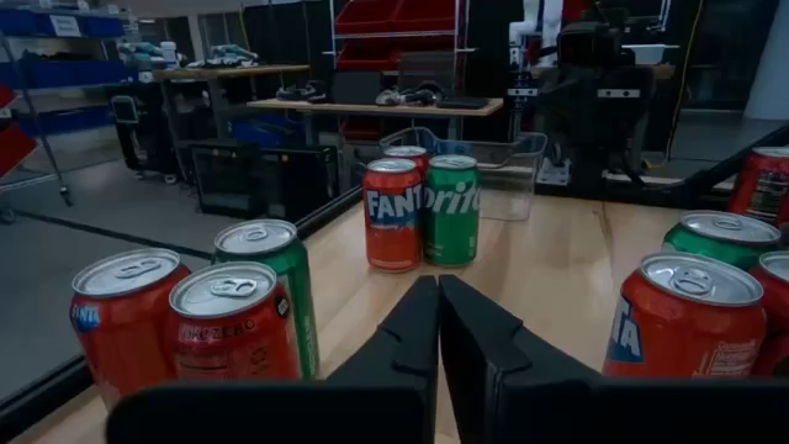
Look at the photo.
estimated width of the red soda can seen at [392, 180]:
0.06 m
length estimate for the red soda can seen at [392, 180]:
0.12 m
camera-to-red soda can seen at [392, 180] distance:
0.42 m
